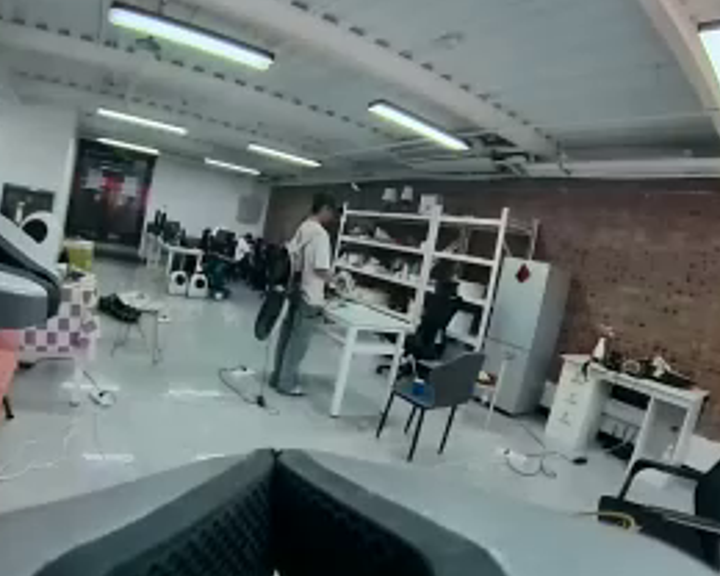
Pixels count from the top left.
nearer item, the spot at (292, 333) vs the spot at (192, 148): the spot at (292, 333)
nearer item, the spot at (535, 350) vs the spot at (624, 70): the spot at (624, 70)
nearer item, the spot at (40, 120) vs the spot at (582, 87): the spot at (582, 87)
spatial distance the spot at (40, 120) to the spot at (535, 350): 32.2 feet
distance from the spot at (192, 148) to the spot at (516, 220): 20.5 feet
